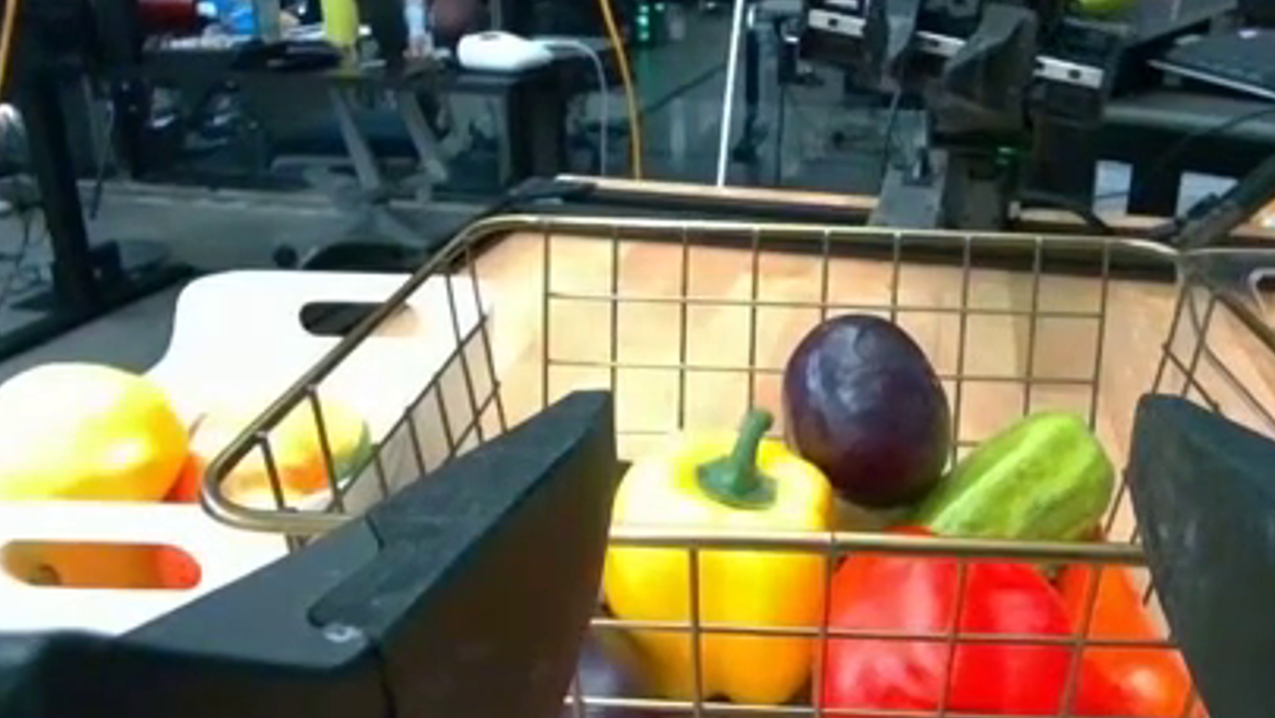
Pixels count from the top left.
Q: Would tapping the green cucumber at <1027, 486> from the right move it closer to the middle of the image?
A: yes
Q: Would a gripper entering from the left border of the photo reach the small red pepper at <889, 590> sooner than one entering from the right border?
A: no
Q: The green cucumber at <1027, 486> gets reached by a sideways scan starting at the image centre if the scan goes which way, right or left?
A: right
